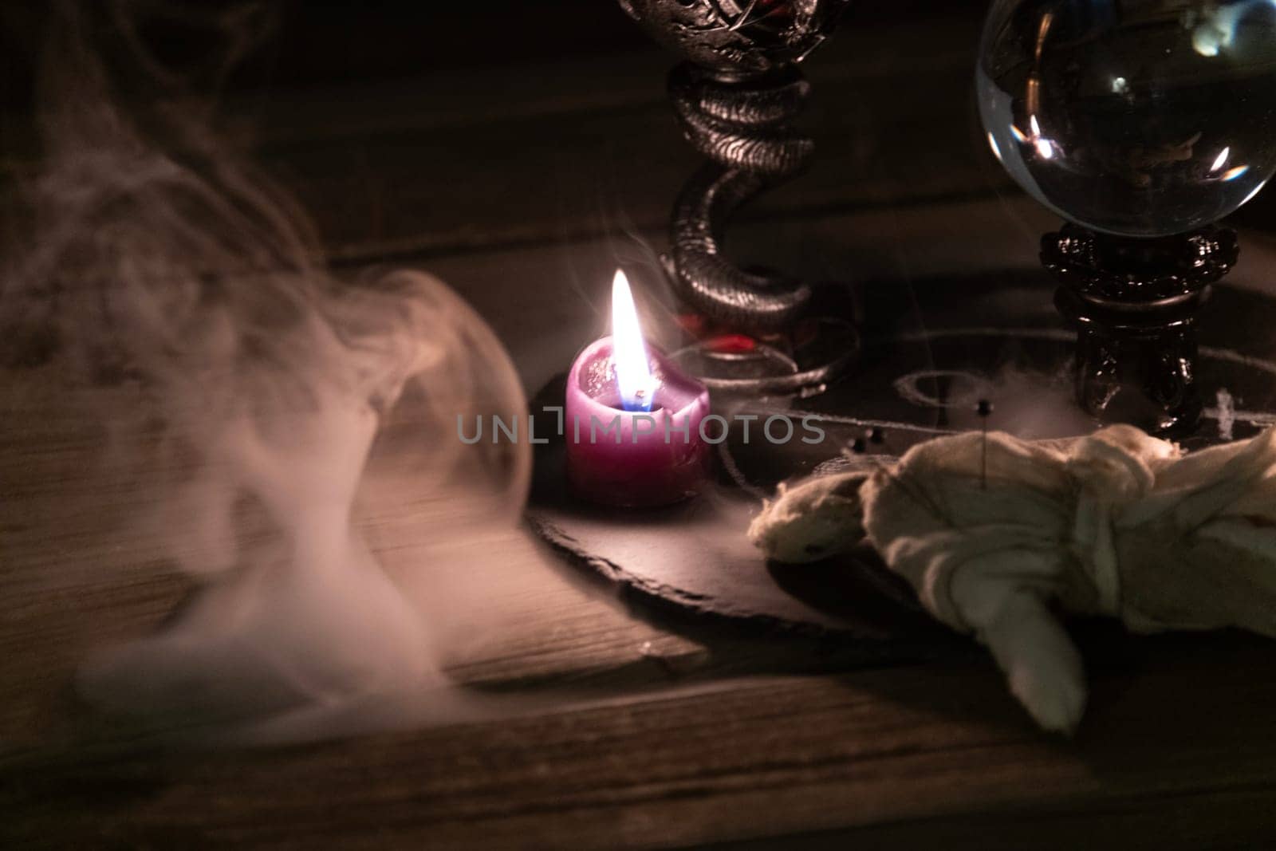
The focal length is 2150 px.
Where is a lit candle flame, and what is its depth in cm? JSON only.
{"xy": [629, 348], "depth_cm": 60.8}
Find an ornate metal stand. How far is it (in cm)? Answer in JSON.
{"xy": [1136, 319], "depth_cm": 61.8}
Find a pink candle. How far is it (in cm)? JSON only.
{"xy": [633, 420], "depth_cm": 59.9}
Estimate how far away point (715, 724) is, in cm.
53.6
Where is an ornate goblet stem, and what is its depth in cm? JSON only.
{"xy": [733, 183], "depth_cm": 69.1}
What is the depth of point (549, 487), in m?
0.62
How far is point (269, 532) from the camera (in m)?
0.62
